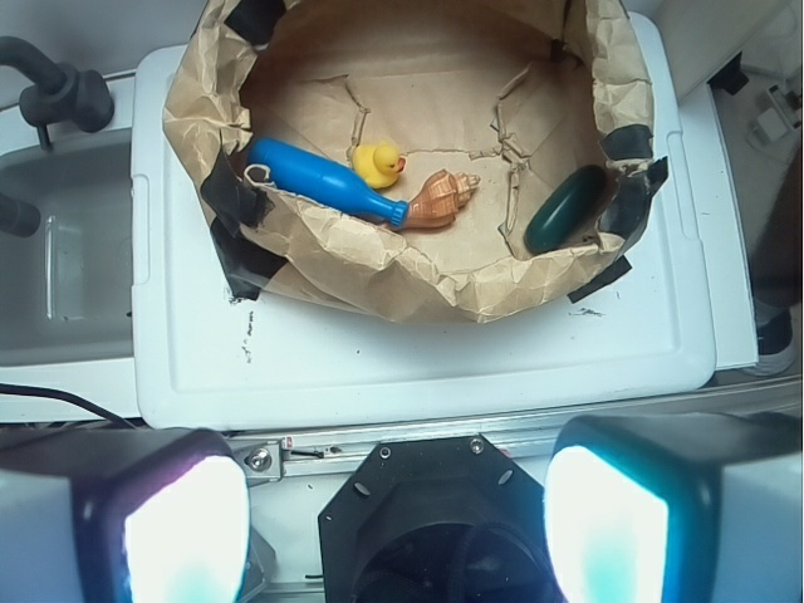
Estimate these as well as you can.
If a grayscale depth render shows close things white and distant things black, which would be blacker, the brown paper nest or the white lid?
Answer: The white lid.
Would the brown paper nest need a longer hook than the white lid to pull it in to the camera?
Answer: No.
